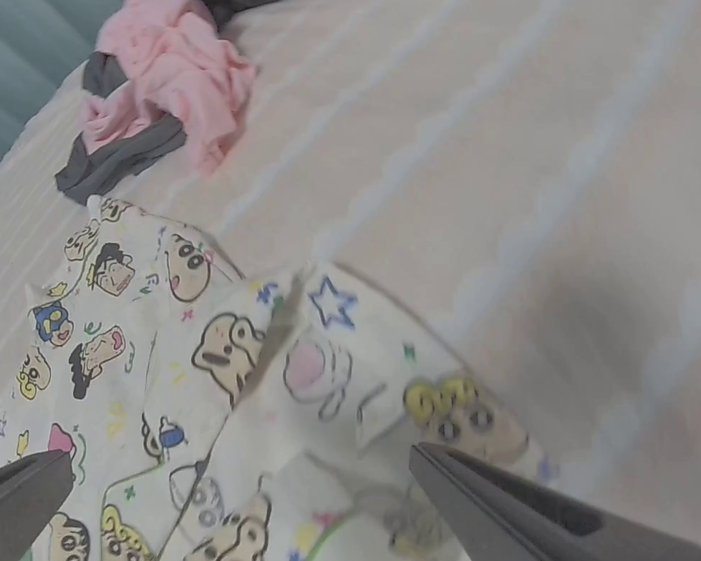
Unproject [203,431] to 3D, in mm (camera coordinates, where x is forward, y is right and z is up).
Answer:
(165, -69, -76)

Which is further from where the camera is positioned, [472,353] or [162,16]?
[162,16]

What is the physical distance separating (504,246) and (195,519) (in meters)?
0.194

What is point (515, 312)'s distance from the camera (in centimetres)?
15.6

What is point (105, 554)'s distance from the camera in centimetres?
14.4

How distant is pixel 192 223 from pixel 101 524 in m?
0.209

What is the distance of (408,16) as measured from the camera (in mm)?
271

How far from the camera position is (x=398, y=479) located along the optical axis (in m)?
0.137

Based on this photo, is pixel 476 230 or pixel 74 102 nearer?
pixel 476 230

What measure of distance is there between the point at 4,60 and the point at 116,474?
58.55 inches

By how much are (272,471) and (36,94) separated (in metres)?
1.523

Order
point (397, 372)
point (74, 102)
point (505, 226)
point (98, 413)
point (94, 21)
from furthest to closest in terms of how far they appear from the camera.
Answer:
1. point (94, 21)
2. point (74, 102)
3. point (98, 413)
4. point (505, 226)
5. point (397, 372)

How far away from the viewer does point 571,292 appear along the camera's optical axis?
0.495ft

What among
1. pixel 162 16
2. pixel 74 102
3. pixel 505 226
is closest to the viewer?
pixel 505 226

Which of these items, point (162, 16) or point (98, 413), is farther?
point (162, 16)

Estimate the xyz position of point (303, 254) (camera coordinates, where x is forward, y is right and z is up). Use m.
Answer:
(0.204, -0.025, 0.014)

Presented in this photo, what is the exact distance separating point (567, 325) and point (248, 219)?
0.185m

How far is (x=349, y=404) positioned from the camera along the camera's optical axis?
6.19 inches

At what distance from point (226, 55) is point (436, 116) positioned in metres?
0.197

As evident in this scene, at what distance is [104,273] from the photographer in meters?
0.246

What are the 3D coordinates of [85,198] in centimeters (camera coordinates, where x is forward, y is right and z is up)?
(33.1, -28.6, 9.3)

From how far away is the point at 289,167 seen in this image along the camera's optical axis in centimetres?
24.0

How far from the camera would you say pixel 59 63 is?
92.9 centimetres
